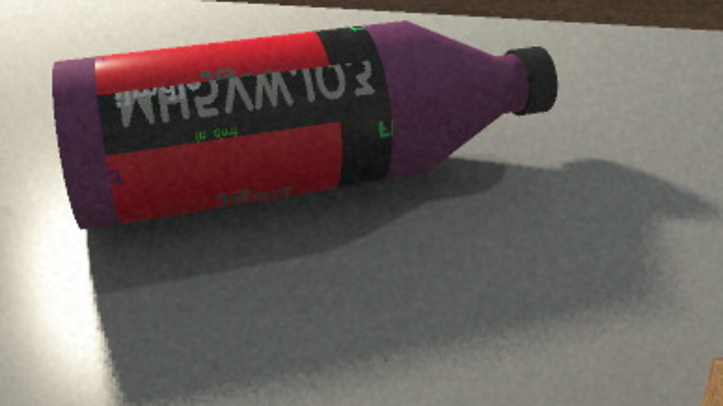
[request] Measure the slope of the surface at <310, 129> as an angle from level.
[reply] 77 degrees
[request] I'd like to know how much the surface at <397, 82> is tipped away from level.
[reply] 54 degrees
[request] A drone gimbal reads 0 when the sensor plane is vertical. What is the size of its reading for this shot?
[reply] 31 degrees
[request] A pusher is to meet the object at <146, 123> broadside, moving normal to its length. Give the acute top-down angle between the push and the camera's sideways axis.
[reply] 74 degrees
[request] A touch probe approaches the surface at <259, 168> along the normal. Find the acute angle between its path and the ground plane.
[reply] 9 degrees
